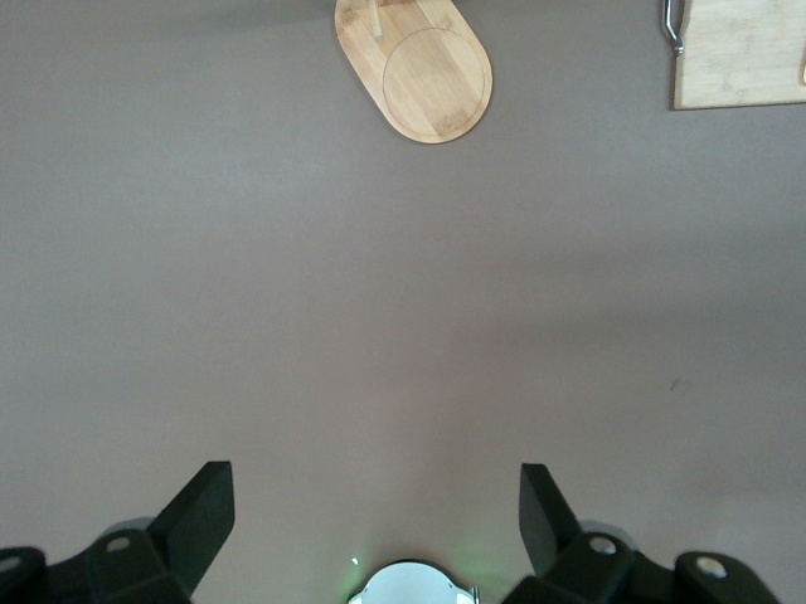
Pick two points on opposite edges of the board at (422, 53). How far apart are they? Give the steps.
Actual size ≈ 13.9 cm
Opposite edges: (365, 88), (469, 26)
Size in the image = √((469 − 365)² + (88 − 26)²) = 121 px
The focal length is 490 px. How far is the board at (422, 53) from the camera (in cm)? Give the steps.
Distance = focal length × actual size / size in the image = 490 × 13.9 / 121 = 56.3 cm
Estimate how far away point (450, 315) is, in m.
0.645
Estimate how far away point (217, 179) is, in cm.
61.6
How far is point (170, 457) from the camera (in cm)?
70.3
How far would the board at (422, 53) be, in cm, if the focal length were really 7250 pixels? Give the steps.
Distance = focal length × actual size / size in the image = 7250 × 13.9 / 121 = 832.9 cm
